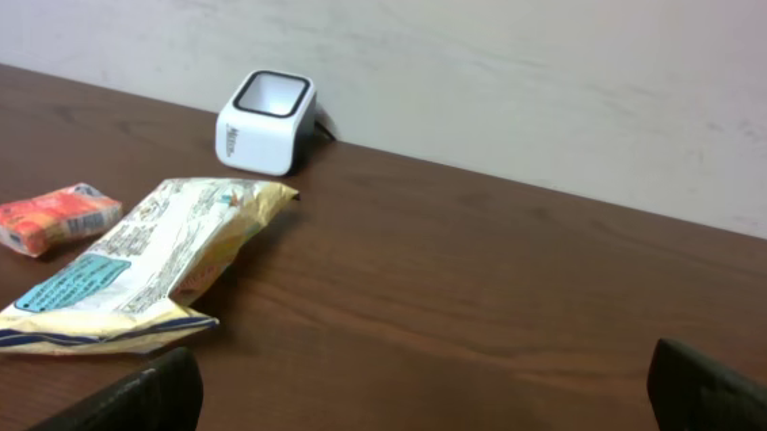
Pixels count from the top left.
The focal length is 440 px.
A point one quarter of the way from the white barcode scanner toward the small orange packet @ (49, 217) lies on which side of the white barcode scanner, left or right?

left

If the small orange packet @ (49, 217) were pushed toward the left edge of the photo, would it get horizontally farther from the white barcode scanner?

yes

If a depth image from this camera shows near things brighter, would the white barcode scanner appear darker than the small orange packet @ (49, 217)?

yes

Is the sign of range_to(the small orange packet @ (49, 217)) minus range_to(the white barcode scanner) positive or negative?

negative

